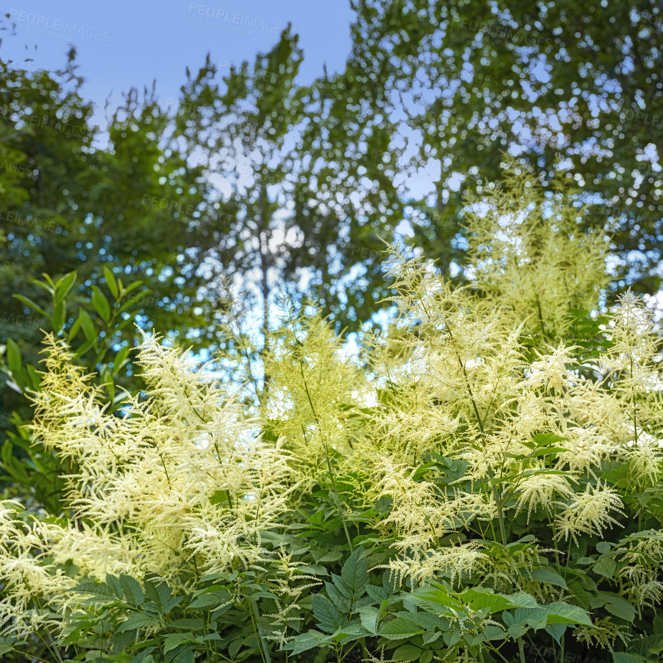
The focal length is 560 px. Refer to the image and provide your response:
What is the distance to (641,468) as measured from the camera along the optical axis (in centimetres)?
191

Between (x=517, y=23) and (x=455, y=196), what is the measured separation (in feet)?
9.86

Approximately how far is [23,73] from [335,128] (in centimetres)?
761

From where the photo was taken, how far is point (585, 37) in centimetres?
883

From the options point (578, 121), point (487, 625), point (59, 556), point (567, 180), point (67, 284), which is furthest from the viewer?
point (578, 121)

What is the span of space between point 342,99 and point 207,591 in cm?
1251

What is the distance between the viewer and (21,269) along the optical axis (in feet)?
45.4

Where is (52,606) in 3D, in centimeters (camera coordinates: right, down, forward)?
(-118, 116, 238)

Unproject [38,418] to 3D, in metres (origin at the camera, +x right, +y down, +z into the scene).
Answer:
(-1.58, 0.47, 3.05)

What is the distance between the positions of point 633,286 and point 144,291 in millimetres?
4801

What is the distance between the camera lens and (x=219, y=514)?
6.08ft

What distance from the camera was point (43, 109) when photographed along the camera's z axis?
15.8 metres

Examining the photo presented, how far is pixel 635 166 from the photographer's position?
8070 mm

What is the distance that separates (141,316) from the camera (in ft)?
37.3

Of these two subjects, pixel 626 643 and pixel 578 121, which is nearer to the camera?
pixel 626 643

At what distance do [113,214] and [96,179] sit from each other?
2.16m

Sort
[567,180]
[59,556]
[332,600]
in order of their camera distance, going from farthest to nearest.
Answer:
[567,180]
[59,556]
[332,600]

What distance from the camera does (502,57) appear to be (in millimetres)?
9367

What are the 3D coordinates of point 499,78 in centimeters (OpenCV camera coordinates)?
(277, -417, 928)

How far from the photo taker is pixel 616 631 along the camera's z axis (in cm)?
178

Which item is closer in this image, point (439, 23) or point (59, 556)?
point (59, 556)

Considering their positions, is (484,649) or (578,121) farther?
(578,121)

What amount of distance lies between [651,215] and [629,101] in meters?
1.78
